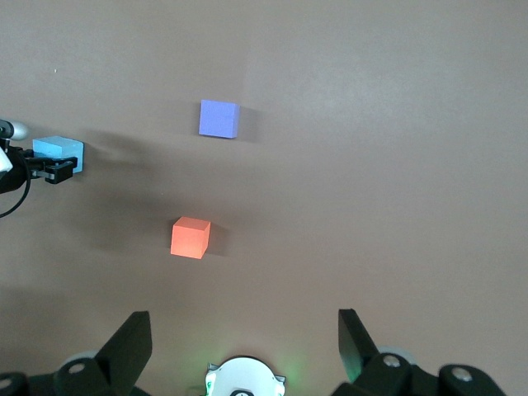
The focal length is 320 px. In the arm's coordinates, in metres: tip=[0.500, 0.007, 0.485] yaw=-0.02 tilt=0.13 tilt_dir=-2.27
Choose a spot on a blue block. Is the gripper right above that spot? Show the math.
Blue block: pixel (219, 115)
Where the gripper would land: (278, 175)
Gap right in the picture ≈ -0.101 m
Gap up in the picture ≈ 0.115 m
Picture right, in the arm's axes = (cos(yaw), sin(yaw)) = (cos(-0.02), sin(-0.02)) = (1.000, -0.020)
Picture up, in the arm's axes = (-sin(yaw), cos(yaw)) = (0.020, 1.000)
Move = gap right · picture right + gap up · picture up = -0.101 · (1.000, -0.020) + 0.115 · (0.020, 1.000) = (-0.099, 0.117) m
Target = tip + move = (0.500, 0.007) + (-0.099, 0.117) = (0.401, 0.124) m
Distance to move = √((-0.099)² + 0.117²) = 0.153 m
Lined up (within 0.02 m)? 0.153 ≥ 0.02, so no
